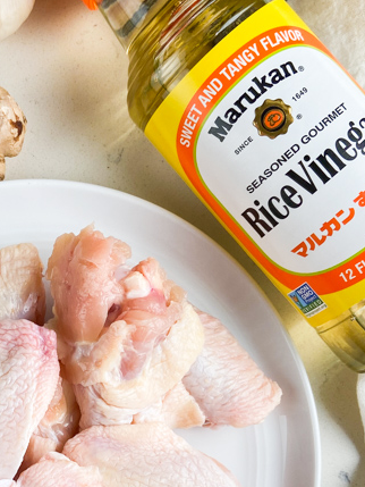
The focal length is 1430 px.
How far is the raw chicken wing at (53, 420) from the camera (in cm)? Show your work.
Edges: (64, 379), (21, 469)
Actual size ≈ 3.7 cm
Size in the image = √((64 - 21)² + (469 - 379)²) = 100 px
Distance = focal length × actual size / size in the image = 1430 × 3.7 / 100 = 52.9 cm
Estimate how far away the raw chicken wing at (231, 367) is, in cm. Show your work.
Edges: (194, 308), (279, 401)
Actual size ≈ 4.7 cm
Size in the image = √((279 - 194)² + (401 - 308)²) = 126 px
Distance = focal length × actual size / size in the image = 1430 × 4.7 / 126 = 53.3 cm
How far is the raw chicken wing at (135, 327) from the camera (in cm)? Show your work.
Edges: (91, 225), (91, 426)
Actual size ≈ 7.2 cm
Size in the image = 426 - 225 = 201 px
Distance = focal length × actual size / size in the image = 1430 × 7.2 / 201 = 51.2 cm
